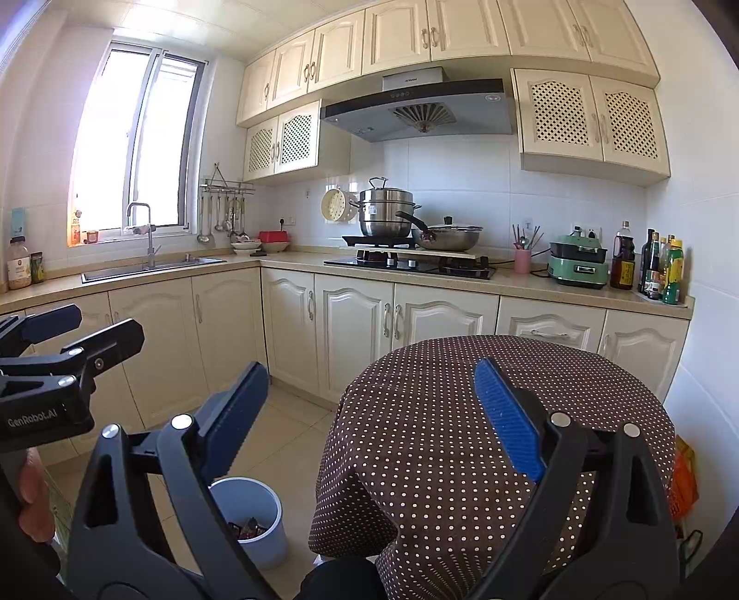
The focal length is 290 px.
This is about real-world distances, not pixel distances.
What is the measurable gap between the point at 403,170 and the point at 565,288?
3.685 feet

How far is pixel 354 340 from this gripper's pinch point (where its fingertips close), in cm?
113.3

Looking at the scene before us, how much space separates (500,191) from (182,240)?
191.1 cm

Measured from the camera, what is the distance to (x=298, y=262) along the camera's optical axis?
1382 mm

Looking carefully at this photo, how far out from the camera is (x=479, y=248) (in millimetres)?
1420

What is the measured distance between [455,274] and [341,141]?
45.93 inches

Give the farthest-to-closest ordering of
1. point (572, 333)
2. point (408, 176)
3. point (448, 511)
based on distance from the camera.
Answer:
point (408, 176)
point (572, 333)
point (448, 511)

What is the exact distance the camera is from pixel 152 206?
1411 millimetres

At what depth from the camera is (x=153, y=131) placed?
50.37 inches

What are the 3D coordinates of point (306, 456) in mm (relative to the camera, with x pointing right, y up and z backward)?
(-284, -746, -1061)

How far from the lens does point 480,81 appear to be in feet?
2.75

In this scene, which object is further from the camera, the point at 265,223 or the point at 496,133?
the point at 265,223

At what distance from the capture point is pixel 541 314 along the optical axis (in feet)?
2.73

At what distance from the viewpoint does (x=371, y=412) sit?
0.36 meters

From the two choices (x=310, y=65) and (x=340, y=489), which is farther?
(x=310, y=65)

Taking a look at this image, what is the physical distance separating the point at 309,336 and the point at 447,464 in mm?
1187

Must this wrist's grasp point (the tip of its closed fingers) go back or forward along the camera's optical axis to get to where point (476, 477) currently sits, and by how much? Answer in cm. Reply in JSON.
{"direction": "forward", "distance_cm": 10.5}

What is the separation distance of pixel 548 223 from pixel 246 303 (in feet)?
5.34

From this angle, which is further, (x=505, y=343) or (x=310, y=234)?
(x=310, y=234)

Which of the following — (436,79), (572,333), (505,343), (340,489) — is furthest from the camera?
(436,79)

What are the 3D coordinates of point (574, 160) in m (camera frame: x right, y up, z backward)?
(0.861, 0.530, -0.899)

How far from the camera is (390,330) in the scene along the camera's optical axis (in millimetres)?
1142

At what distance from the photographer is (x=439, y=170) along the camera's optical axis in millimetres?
1474

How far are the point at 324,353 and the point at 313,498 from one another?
0.69m

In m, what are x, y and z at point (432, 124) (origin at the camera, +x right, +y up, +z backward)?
(0.307, 0.817, -1.264)

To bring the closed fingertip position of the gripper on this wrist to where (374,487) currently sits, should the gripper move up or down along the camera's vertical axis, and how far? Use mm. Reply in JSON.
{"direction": "down", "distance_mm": 168}

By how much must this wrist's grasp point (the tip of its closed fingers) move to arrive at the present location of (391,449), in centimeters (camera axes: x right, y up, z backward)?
(2.2, -15.2, -15.9)
